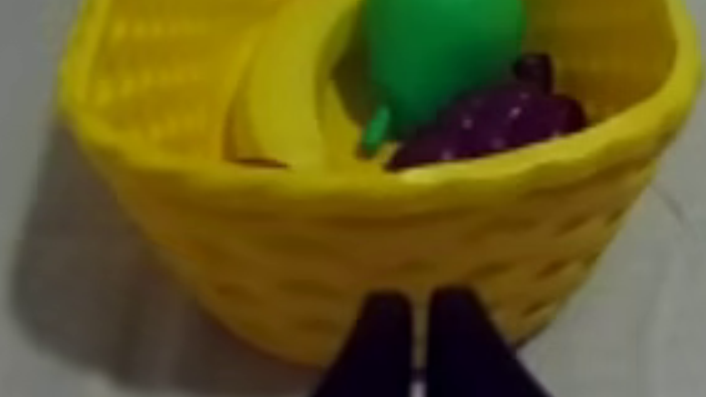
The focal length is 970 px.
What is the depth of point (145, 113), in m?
0.324
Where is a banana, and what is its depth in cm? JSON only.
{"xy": [293, 71], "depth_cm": 38.7}
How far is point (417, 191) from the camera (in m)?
0.225
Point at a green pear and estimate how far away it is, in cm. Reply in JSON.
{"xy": [440, 21], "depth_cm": 36.2}
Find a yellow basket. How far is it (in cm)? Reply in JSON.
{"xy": [305, 238], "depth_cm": 23.4}
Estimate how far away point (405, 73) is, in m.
0.368
